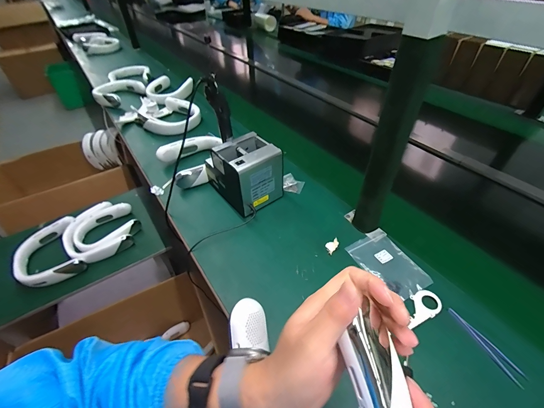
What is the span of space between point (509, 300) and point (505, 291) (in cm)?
2.0

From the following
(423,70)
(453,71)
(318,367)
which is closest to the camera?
(318,367)

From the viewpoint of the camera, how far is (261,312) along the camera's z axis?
0.349 metres

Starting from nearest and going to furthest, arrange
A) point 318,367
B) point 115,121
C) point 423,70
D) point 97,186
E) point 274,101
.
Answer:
point 318,367
point 423,70
point 115,121
point 97,186
point 274,101

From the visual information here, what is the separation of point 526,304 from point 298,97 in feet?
7.113

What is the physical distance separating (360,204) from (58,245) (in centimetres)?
104.8

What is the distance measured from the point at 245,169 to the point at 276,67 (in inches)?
80.89

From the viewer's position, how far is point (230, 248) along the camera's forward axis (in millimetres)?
617

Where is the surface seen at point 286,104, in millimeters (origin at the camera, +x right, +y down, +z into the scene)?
(129, -891, 2405)

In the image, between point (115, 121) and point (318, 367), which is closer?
point (318, 367)

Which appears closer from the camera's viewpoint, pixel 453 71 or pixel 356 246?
pixel 356 246

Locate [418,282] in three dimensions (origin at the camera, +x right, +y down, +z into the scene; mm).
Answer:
(288, 154, 527)

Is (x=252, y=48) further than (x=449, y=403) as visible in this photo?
Yes

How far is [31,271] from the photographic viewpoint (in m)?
0.908

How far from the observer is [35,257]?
92.0 cm

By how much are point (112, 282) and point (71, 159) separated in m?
0.821

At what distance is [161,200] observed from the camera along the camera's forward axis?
2.446ft

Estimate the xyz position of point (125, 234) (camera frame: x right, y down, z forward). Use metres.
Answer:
(-0.504, 0.106, 0.927)

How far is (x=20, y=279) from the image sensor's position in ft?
2.664

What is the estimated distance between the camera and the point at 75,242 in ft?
2.978

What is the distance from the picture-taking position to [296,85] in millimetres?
2286

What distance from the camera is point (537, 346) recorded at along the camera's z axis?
571 millimetres

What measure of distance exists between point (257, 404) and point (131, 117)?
1123 mm
